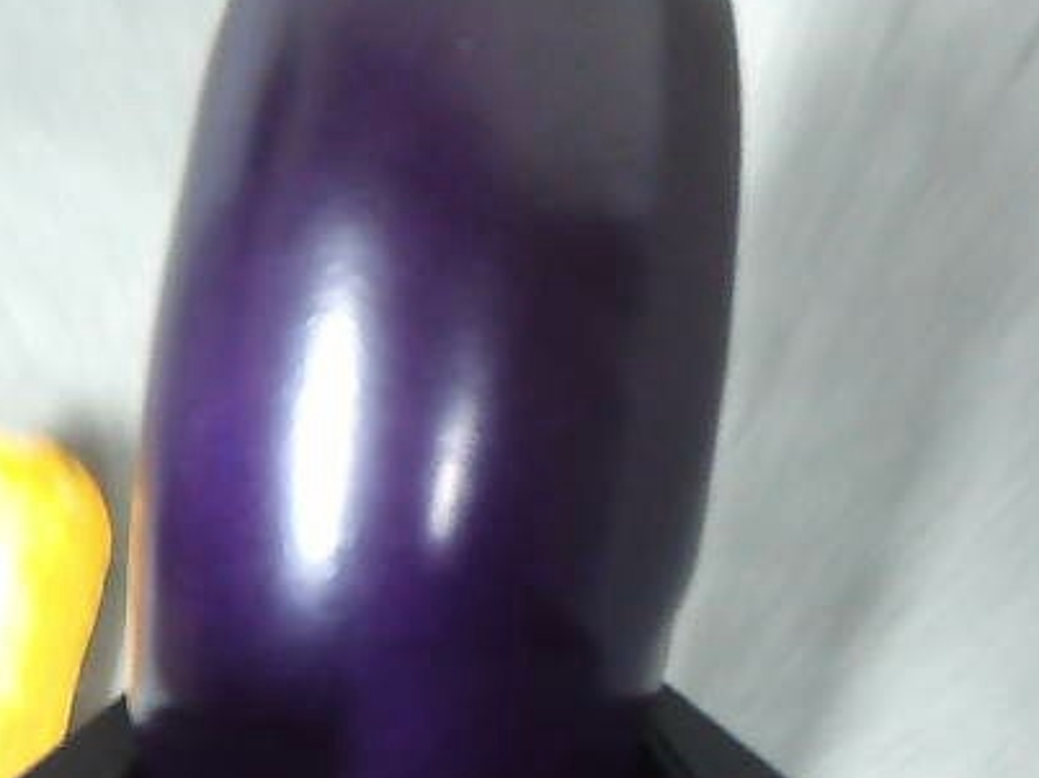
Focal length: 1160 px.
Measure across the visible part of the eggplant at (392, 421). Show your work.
Physical span ≈ 4.4 cm
Endpoints: (150, 391), (710, 461)
Span in the image = √((710 − 150)² + (461 − 391)²) = 564 px
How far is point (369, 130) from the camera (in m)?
0.077
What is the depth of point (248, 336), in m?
0.080
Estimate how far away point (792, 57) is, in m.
0.240
